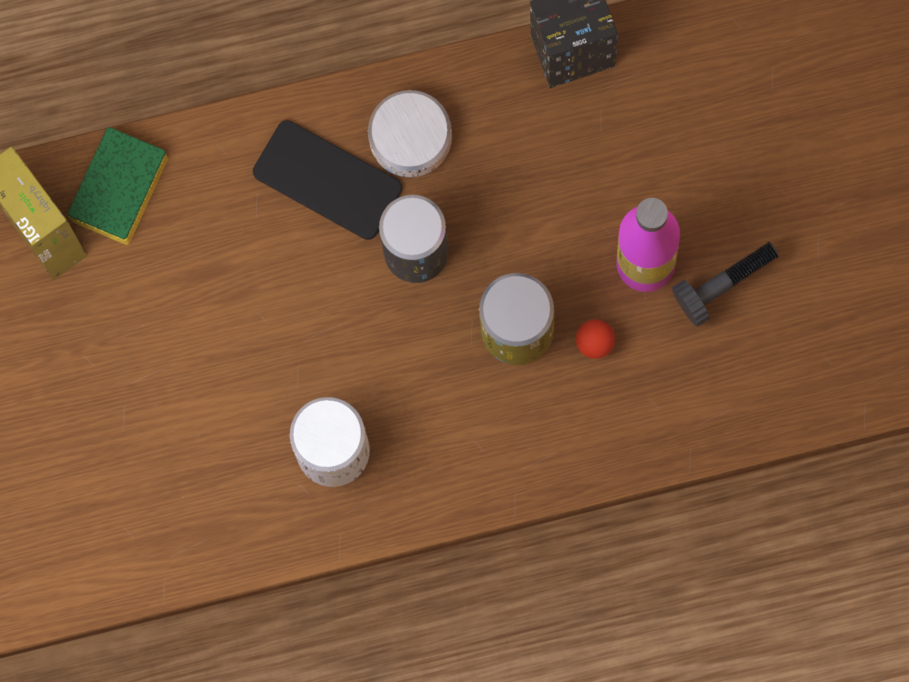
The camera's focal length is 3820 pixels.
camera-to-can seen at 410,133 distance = 3.89 m
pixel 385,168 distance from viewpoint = 3.92 m
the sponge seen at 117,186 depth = 3.89 m
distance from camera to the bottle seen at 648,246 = 3.73 m
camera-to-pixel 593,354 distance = 3.85 m
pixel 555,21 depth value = 3.81 m
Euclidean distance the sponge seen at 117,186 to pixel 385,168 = 0.27 m
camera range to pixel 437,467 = 3.86 m
